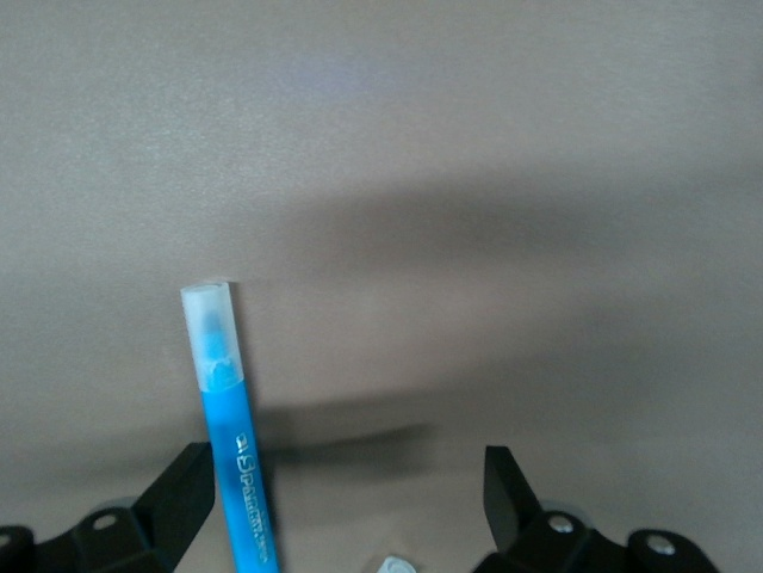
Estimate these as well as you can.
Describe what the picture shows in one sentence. A bright blue marker-like pen with a clear cap lies on a plain greyish surface near two black gripper fingers, with a small pale object partly visible at the bottom edge.
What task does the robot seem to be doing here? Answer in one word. Grasping
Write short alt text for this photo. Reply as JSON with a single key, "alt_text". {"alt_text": "A blue pen with a translucent cap on a plain grey surface, with black gripper fingers at the bottom edge"}
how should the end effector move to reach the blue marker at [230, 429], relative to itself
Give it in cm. 4.3cm to the left, 1.0cm up and 0.1cm back
